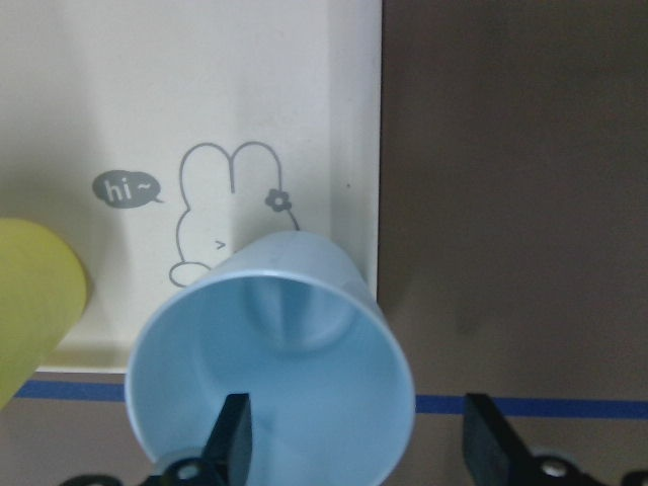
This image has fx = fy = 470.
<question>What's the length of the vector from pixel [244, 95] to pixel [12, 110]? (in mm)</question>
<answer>about 94 millimetres</answer>
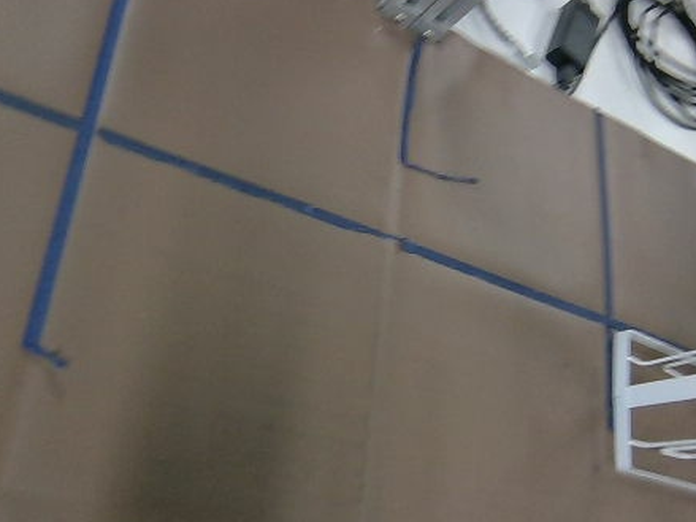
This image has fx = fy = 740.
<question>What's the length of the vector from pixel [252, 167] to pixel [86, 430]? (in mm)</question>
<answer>about 221 millimetres</answer>
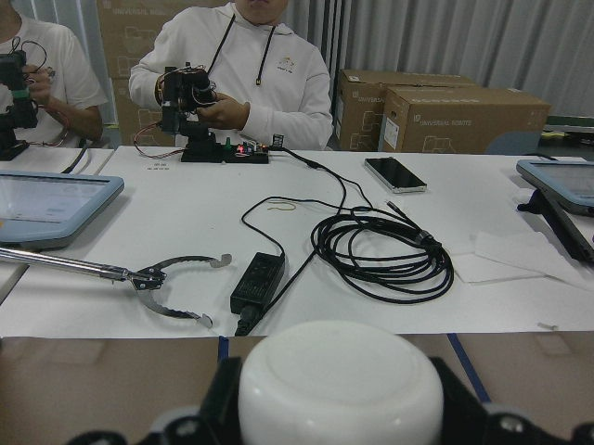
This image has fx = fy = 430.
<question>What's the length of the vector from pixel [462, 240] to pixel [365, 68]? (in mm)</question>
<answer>about 2601 millimetres</answer>
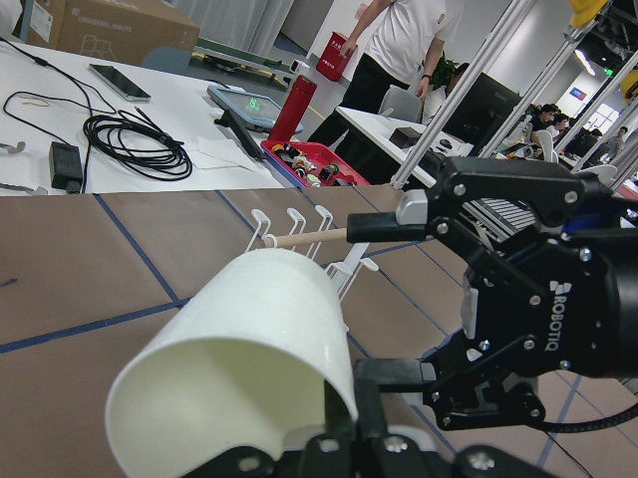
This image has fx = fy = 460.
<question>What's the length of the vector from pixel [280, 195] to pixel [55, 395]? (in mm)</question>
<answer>about 641 millimetres</answer>
